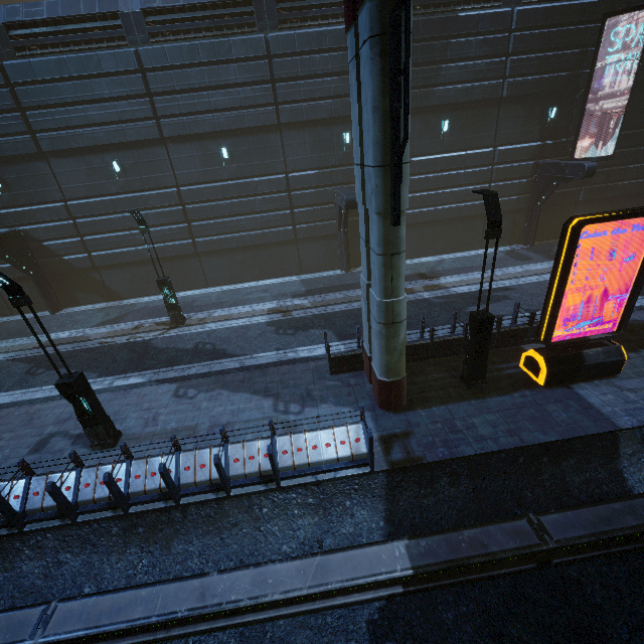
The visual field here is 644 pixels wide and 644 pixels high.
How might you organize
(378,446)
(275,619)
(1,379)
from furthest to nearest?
1. (1,379)
2. (378,446)
3. (275,619)

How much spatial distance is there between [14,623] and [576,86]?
2923 centimetres

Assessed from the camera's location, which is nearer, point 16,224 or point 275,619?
point 275,619

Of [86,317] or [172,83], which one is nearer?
[172,83]

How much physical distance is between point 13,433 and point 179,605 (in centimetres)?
865

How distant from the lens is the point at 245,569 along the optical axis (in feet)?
21.7

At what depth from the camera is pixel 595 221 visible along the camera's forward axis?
765 centimetres

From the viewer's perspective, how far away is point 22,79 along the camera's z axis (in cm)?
1478

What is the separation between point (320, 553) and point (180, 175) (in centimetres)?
1835

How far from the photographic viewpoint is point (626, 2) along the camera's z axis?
15.9 m

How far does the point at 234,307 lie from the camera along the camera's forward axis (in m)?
17.4

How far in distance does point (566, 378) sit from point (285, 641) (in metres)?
9.67

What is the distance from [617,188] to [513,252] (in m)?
7.70

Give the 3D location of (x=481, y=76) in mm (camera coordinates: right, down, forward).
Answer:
(8266, -12698, 16688)

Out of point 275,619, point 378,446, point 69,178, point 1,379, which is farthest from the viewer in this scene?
point 69,178

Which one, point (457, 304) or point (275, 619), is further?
point (457, 304)

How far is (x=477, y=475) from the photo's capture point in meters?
7.98

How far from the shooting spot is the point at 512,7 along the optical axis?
1586 centimetres

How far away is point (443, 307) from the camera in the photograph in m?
14.8

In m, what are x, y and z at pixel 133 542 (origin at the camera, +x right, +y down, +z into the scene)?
(-4.42, 5.18, 7.55)

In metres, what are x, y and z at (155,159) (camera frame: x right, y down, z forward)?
(-8.78, -8.56, 16.97)

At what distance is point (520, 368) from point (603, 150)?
17965mm

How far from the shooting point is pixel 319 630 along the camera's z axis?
6.22 metres
